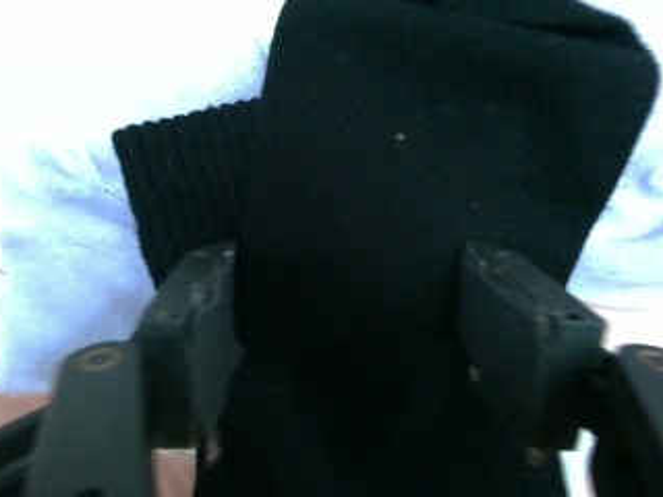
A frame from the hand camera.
What distance is the black sock at 409,257 from the camera at?
A: 17.8 centimeters
B: 8.8 centimeters
C: 4.3 centimeters
Answer: B
So how far away from us is the spot at 560,56 in this picture?
A: 4.0 centimeters
B: 8.5 centimeters
C: 18.1 centimeters
D: 38.3 centimeters
Answer: B
The spot at 42,315 is how far from the camera?
A: 16.5 centimeters
B: 9.3 centimeters
C: 29.4 centimeters
D: 5.2 centimeters
Answer: B
